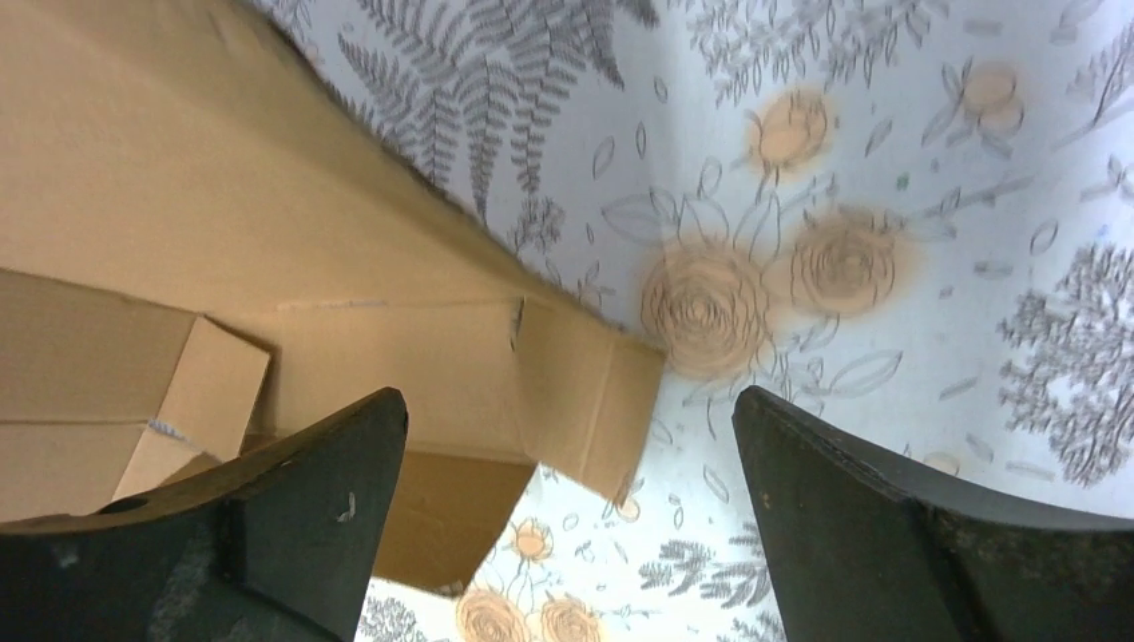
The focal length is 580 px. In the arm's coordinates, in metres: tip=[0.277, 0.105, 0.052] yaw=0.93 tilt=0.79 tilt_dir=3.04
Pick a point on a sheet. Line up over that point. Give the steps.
Sheet: at (813, 179)
Spot straight below the gripper: (636, 355)
Error right in the picture: about 0.050 m
Error up in the picture: about 0.055 m
Picture right, in the arm's axes = (cos(yaw), sin(yaw)) = (cos(0.93), sin(0.93)) = (0.598, 0.802)
Picture up, in the arm's axes = (-sin(yaw), cos(yaw)) = (-0.802, 0.598)
Move = error right * picture right + error up * picture up = 0.050 * (0.598, 0.802) + 0.055 * (-0.802, 0.598) = (-0.014, 0.073) m
New position = tip + move = (0.277, 0.105) + (-0.014, 0.073) = (0.263, 0.178) m
Length of the move = sqrt((-0.014)^2 + 0.073^2) = 0.074 m
Lined up to begin with (within 0.02 m)? 0.074 >= 0.02, so no
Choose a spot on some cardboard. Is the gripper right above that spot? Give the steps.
Cardboard: at (411, 317)
Spot straight below the gripper: (636, 355)
Error right in the picture: about -0.097 m
Error up in the picture: about 0.005 m
Picture right, in the arm's axes = (cos(yaw), sin(yaw)) = (cos(0.93), sin(0.93)) = (0.598, 0.802)
Picture up, in the arm's axes = (-sin(yaw), cos(yaw)) = (-0.802, 0.598)
Move = error right * picture right + error up * picture up = -0.097 * (0.598, 0.802) + 0.005 * (-0.802, 0.598) = (-0.062, -0.075) m
New position = tip + move = (0.277, 0.105) + (-0.062, -0.075) = (0.215, 0.030) m
Length of the move = sqrt((-0.062)^2 + (-0.075)^2) = 0.097 m
Lined up (within 0.02 m)? 0.097 >= 0.02, so no
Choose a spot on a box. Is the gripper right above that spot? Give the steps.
Box: at (131, 381)
Spot straight below the gripper: (636, 355)
Error right in the picture: about -0.233 m
Error up in the picture: about -0.029 m
Picture right, in the arm's axes = (cos(yaw), sin(yaw)) = (cos(0.93), sin(0.93)) = (0.598, 0.802)
Picture up, in the arm's axes = (-sin(yaw), cos(yaw)) = (-0.802, 0.598)
Move = error right * picture right + error up * picture up = -0.233 * (0.598, 0.802) + (-0.029) * (-0.802, 0.598) = (-0.116, -0.204) m
New position = tip + move = (0.277, 0.105) + (-0.116, -0.204) = (0.161, -0.099) m
Length of the move = sqrt((-0.116)^2 + (-0.204)^2) = 0.235 m
Lined up (within 0.02 m)? 0.235 >= 0.02, so no
